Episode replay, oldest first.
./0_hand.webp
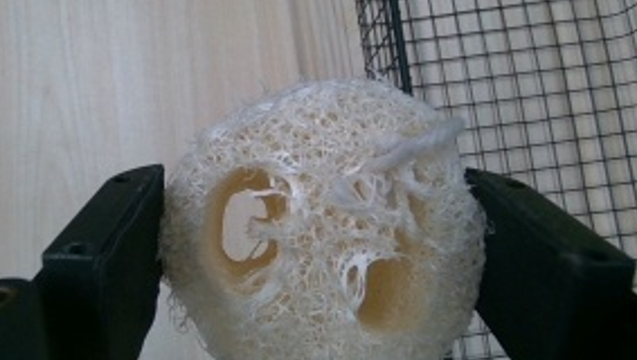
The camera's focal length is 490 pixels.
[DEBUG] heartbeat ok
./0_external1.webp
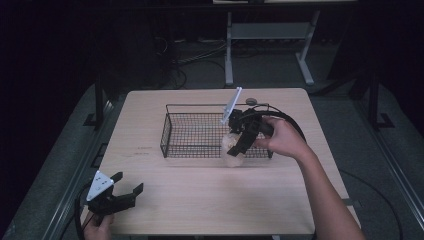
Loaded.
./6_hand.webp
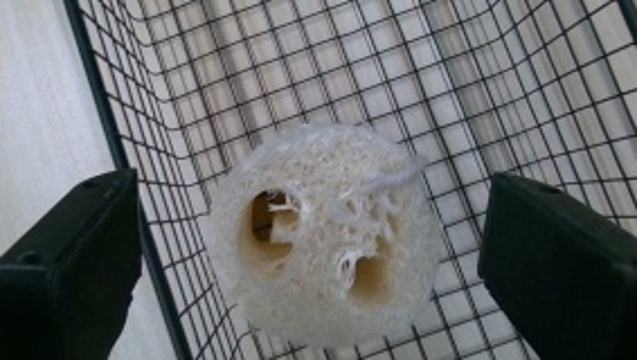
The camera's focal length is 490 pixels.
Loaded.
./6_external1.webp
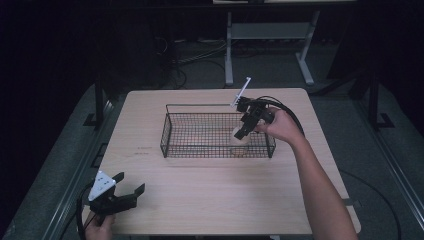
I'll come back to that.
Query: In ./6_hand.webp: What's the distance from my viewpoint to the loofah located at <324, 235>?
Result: 13.0 cm.
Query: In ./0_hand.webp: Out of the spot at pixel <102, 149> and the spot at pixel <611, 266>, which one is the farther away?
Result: The spot at pixel <102, 149>.
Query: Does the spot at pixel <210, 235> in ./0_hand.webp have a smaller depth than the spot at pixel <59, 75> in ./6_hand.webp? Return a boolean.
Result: True
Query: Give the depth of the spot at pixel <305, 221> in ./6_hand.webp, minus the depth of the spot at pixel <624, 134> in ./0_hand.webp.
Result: -15.0 cm.
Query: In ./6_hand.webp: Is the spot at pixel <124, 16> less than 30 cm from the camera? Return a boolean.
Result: True
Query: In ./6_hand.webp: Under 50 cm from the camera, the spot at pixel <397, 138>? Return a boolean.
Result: True
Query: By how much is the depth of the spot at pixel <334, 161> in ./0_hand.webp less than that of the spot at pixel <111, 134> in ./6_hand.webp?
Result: 4.4 cm.
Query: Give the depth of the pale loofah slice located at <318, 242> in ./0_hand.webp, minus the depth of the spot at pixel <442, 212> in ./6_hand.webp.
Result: -13.0 cm.
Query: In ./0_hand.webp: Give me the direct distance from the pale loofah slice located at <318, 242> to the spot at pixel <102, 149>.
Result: 20.7 cm.
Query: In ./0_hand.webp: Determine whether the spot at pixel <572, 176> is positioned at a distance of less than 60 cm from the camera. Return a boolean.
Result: True
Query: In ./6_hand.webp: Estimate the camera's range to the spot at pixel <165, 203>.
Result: 20.7 cm.
